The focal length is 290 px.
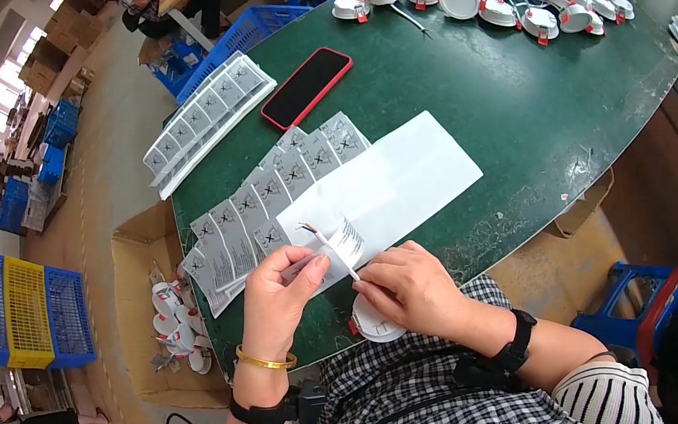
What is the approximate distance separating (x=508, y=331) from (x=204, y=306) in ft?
1.378

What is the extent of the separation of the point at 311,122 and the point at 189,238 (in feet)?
0.934

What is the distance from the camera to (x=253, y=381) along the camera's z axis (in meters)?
0.246

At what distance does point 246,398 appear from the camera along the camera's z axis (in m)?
0.248

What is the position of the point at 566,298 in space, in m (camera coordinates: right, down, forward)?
(0.862, 0.334, 0.821)

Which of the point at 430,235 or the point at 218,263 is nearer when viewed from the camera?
the point at 430,235

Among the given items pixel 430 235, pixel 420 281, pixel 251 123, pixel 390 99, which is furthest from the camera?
pixel 251 123

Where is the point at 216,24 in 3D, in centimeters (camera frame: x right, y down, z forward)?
(-66.2, -102.1, 125.5)

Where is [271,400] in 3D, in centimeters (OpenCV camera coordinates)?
(-6.7, 19.8, 25.5)

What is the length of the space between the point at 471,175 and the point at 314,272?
226 millimetres

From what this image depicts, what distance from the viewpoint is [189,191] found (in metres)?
0.485

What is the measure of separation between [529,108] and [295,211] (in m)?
0.367

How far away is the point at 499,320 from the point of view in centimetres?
25.7

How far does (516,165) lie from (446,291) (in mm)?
195

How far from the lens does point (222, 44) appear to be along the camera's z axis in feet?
3.963

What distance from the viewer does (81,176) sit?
6.776 feet

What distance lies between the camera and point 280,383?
0.273 metres

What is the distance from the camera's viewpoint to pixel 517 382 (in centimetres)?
27.2

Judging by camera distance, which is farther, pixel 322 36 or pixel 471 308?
pixel 322 36

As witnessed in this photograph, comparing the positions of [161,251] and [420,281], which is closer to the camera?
[420,281]

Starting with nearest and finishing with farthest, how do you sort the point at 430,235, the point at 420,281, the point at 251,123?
the point at 420,281 → the point at 430,235 → the point at 251,123

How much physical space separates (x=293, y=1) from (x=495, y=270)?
1.638 meters

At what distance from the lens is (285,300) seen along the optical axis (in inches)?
10.16
